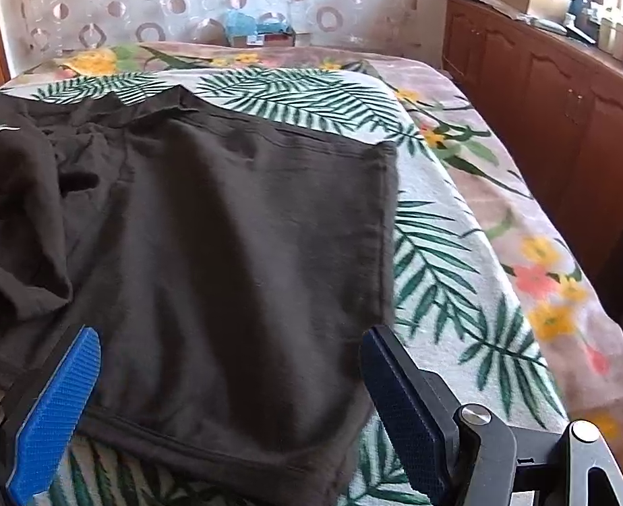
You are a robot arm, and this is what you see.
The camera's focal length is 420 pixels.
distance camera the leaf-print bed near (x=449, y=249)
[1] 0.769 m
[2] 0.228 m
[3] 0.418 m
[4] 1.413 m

2

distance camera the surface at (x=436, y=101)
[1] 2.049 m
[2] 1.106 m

2

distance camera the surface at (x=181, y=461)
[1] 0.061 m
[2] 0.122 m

2

